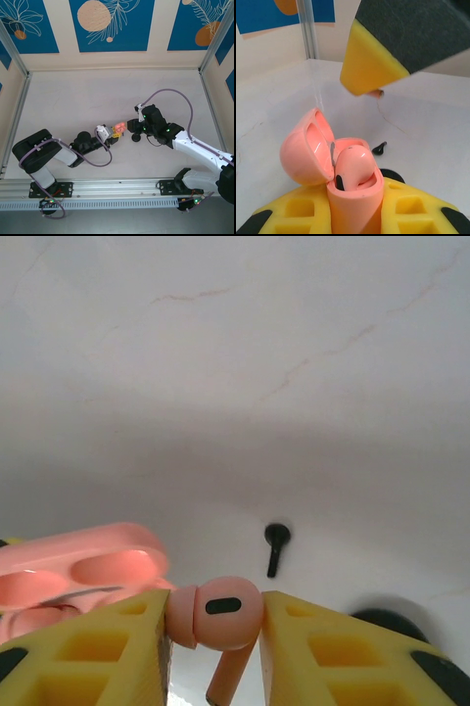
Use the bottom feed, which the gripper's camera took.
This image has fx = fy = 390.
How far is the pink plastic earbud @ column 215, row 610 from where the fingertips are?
~0.6 in

